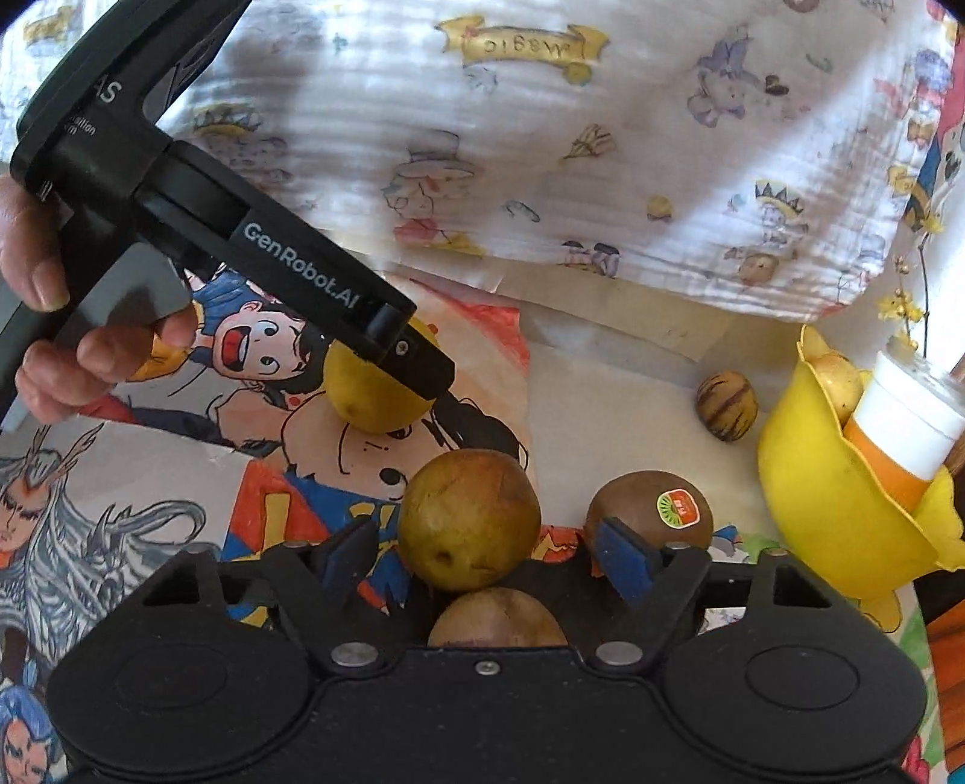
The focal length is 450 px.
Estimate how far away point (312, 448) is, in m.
0.197
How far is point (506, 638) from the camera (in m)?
0.127
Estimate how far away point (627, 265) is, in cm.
24.7
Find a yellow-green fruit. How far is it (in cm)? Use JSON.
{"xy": [470, 507], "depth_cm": 14.6}
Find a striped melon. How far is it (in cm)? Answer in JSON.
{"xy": [725, 406], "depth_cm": 29.9}
